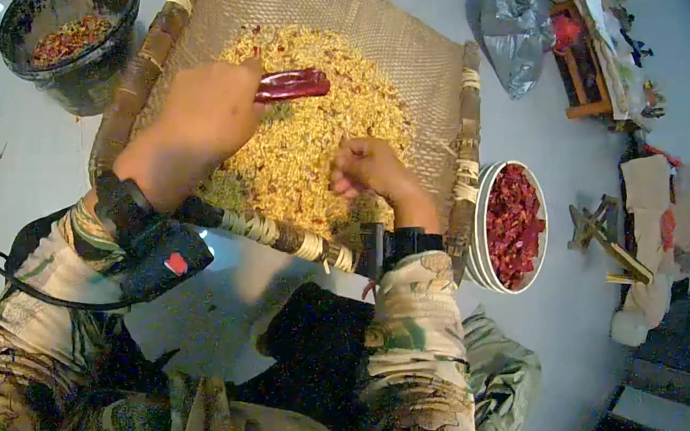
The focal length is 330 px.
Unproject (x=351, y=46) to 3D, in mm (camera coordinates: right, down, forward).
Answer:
(25, -317, 562)

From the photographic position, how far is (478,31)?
1.11 m

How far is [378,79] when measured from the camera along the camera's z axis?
0.58m

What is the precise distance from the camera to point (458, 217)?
539 millimetres

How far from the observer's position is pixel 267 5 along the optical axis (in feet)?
1.58

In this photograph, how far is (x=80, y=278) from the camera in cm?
16.9

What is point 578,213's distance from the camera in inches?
59.21

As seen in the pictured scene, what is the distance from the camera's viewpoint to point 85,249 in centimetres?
17.4

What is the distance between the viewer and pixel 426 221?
37.5 cm

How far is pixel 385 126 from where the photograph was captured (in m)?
0.56
